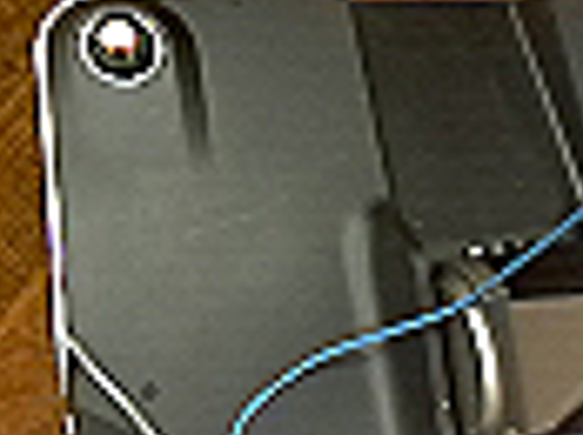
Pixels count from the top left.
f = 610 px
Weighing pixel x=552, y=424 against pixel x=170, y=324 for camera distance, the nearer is pixel x=552, y=424.
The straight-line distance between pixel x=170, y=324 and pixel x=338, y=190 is 14cm.
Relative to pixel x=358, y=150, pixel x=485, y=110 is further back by 7cm.
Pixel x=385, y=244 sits 42cm from the camera.
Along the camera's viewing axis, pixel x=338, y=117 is 45cm out.
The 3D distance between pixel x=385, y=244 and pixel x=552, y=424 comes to 17cm.
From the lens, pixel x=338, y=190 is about 44cm away.
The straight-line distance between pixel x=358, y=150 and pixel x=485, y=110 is 15cm.
